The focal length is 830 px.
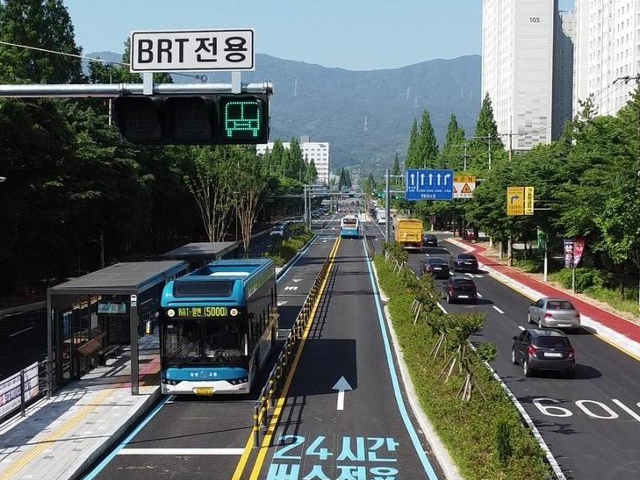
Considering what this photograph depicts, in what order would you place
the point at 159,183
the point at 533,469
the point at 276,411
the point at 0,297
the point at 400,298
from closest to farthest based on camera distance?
the point at 533,469 < the point at 276,411 < the point at 400,298 < the point at 0,297 < the point at 159,183

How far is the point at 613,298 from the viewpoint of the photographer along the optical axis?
166 ft

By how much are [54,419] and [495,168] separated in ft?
184

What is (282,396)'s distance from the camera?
85.9ft

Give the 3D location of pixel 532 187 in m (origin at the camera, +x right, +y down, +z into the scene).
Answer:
(15.24, -3.78, 59.84)

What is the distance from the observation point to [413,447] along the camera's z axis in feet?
67.2

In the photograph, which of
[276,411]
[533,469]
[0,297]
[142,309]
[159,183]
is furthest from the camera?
[159,183]

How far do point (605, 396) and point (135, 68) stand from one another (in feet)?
68.6

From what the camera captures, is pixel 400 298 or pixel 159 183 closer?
pixel 400 298

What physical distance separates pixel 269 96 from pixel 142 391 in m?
17.6

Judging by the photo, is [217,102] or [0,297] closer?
[217,102]

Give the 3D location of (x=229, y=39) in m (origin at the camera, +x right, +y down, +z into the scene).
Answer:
(-1.12, -2.47, 10.25)

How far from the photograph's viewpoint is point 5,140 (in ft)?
144

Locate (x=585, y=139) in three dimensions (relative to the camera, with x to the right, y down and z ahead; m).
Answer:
(19.41, -7.40, 61.12)

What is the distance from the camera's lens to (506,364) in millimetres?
31806

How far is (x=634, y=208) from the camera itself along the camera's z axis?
41.0 metres

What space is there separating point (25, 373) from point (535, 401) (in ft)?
50.4

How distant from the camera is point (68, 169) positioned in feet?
181

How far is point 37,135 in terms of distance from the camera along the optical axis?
4594cm

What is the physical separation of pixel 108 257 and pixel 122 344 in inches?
1471

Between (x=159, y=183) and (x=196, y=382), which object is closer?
(x=196, y=382)

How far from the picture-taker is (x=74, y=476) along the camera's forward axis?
18091mm

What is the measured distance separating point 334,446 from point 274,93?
38.1 feet
